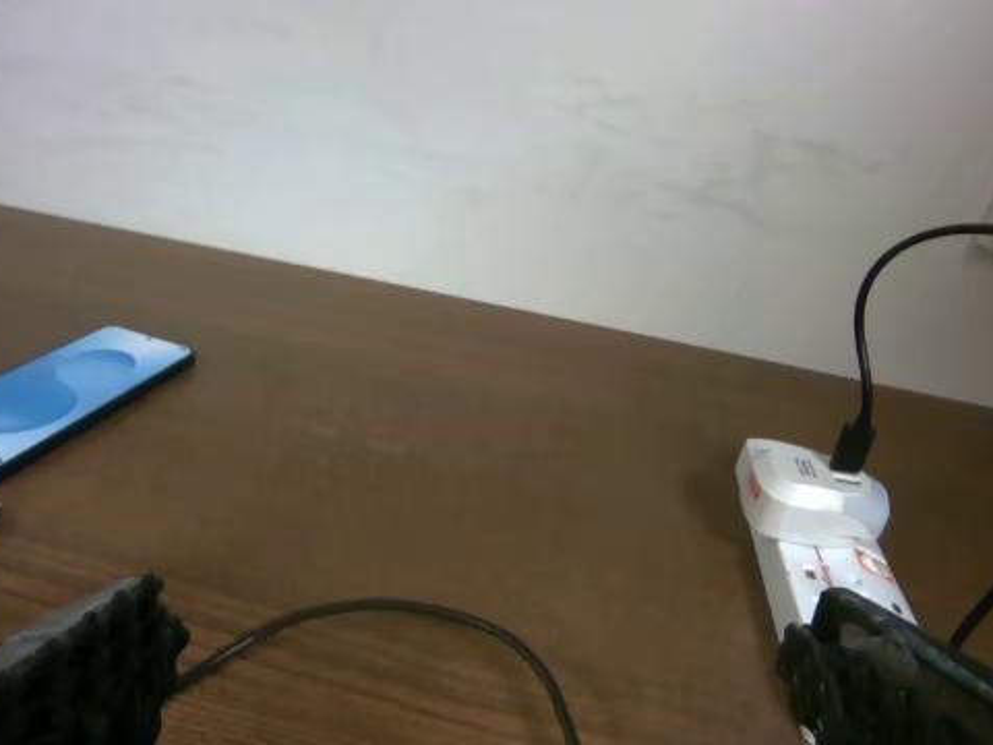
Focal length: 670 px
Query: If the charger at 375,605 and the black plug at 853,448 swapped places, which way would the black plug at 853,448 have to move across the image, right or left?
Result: left
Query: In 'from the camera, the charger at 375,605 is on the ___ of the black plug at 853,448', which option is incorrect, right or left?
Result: right
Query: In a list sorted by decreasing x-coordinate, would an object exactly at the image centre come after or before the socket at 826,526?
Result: after
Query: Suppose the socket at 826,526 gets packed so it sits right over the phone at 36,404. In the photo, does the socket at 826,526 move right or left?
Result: left
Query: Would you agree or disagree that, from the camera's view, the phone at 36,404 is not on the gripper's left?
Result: disagree
